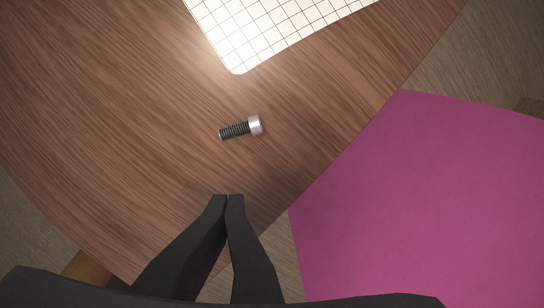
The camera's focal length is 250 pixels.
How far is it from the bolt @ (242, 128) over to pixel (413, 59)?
Somewhere around 18.4 cm.
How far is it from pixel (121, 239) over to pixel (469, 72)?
Somewhere around 167.2 cm.
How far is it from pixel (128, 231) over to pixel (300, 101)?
Somewhere around 24.4 cm.
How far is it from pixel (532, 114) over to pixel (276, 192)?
Somewhere around 190.2 cm.
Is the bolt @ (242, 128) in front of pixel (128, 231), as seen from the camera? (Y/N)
Y
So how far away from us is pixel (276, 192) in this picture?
24.9 cm from the camera.
